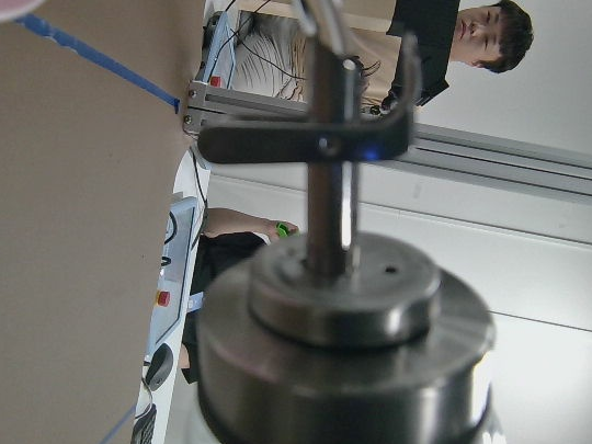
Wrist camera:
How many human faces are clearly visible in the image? One human face is clearly visible.
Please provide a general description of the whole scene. The image is turned on its side and shows a metallic cylindrical device with a shaft and a dark clamp-like part in the foreground. Behind it are a brown surface marked with blue strips, a metal frame rail, cables and a white wall. People are partly visible in the background.
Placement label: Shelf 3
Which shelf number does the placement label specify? The placement label specifies shelf 3.
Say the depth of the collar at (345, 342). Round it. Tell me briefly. The range from the camera to the collar at (345, 342) is 5 inches.
